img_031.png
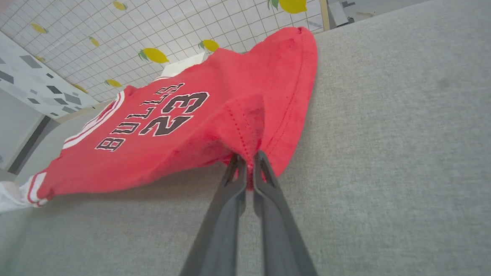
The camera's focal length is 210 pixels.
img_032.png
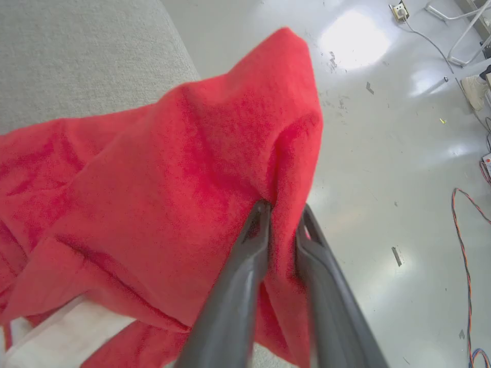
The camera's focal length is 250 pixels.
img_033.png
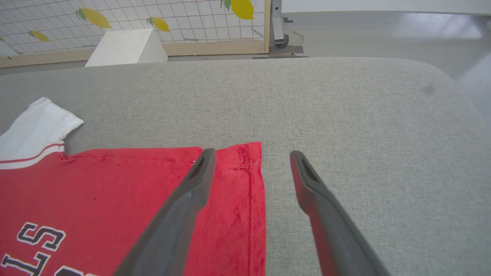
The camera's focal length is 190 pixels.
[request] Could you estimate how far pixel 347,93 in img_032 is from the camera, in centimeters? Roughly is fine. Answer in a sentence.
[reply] From where the picture was taken, pixel 347,93 in img_032 is about 92 centimetres away.
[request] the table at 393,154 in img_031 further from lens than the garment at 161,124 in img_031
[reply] No
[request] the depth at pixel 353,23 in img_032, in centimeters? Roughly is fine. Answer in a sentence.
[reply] Relative to the camera, pixel 353,23 in img_032 sits at a depth of 107 centimetres.
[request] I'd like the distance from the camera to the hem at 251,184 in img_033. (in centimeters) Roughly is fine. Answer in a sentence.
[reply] The photo places the hem at 251,184 in img_033 at a depth of 22 centimetres.
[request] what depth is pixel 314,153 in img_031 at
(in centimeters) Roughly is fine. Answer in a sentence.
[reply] Looking through the camera, pixel 314,153 in img_031 is about 17 centimetres away.
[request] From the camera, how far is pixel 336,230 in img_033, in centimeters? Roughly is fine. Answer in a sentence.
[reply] Looking through the camera, pixel 336,230 in img_033 is about 6 centimetres away.
